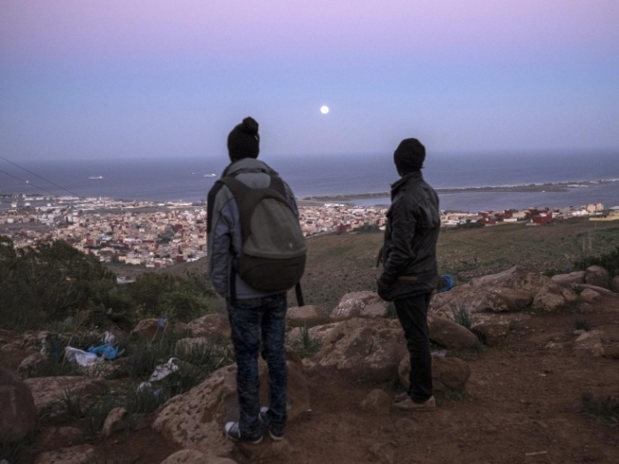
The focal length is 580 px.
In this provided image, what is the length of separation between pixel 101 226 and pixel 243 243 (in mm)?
31919

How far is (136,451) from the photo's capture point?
12.8ft

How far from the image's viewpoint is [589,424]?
4.21 m

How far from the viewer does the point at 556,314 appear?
7777mm

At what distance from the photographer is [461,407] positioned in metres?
4.57

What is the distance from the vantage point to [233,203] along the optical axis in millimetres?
3381

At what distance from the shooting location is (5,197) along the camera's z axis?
51000mm

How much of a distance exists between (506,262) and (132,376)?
16.6 meters

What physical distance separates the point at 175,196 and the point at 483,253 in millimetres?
51588

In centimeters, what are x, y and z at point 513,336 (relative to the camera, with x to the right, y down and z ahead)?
(239, 122, 683)

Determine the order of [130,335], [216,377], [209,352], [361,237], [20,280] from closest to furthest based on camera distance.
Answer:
[216,377] < [209,352] < [130,335] < [20,280] < [361,237]

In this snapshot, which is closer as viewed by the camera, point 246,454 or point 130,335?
point 246,454

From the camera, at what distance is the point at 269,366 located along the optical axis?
3.76 m

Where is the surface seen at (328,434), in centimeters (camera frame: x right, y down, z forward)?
(13, 141, 407)

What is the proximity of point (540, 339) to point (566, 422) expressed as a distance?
257 cm

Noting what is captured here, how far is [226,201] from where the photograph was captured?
3377mm

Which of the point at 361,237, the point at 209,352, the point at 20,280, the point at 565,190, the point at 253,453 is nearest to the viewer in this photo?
the point at 253,453

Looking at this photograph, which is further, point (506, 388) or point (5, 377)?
point (506, 388)

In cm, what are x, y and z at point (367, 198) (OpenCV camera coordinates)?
(636, -373, 6456)

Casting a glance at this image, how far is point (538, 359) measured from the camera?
5.93m

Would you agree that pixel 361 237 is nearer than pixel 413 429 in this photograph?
No

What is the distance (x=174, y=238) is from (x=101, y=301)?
2130cm

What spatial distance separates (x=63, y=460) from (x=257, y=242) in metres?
1.89
